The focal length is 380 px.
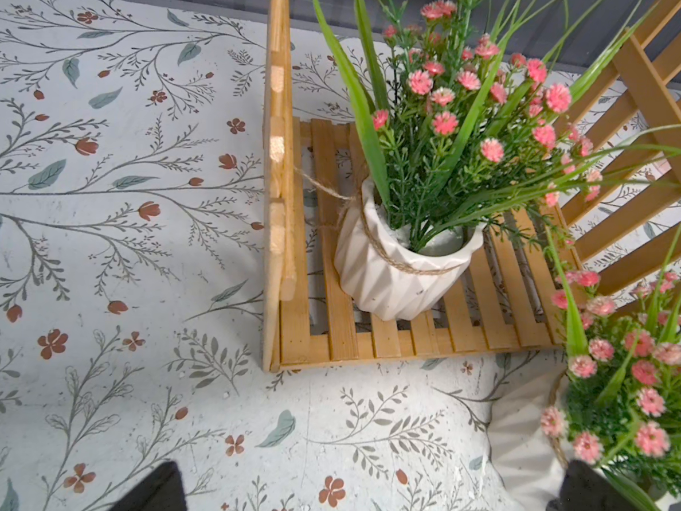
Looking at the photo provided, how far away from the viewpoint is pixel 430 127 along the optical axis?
176 mm

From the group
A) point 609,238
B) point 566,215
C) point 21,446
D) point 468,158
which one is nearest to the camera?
point 468,158

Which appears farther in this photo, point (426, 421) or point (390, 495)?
point (426, 421)

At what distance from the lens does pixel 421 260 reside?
219 mm

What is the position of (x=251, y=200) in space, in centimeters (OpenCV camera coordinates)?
(-7.3, -4.3, 33.3)

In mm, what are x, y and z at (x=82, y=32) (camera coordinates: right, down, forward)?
(-234, -191, 376)

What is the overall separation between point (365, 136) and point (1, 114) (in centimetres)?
30.5

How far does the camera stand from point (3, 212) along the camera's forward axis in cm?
28.9

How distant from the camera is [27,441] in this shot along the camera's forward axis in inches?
9.20

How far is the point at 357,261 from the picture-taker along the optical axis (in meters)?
0.252

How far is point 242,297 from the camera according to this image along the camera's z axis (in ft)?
0.964

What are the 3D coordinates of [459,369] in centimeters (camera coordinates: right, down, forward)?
(9.6, 8.5, 30.0)

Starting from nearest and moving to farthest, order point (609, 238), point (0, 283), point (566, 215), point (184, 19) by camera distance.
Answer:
point (0, 283), point (609, 238), point (566, 215), point (184, 19)

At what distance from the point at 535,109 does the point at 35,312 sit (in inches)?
12.38

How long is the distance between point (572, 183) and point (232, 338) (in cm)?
23.2

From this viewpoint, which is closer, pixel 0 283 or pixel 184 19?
pixel 0 283

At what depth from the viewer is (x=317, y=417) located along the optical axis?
0.874 feet

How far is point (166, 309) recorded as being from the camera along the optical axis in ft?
0.919

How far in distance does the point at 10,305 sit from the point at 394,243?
0.248 m

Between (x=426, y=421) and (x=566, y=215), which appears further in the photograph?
(x=566, y=215)

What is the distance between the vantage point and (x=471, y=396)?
0.960ft

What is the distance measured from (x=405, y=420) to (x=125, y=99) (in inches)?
13.49

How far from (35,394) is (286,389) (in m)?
0.148
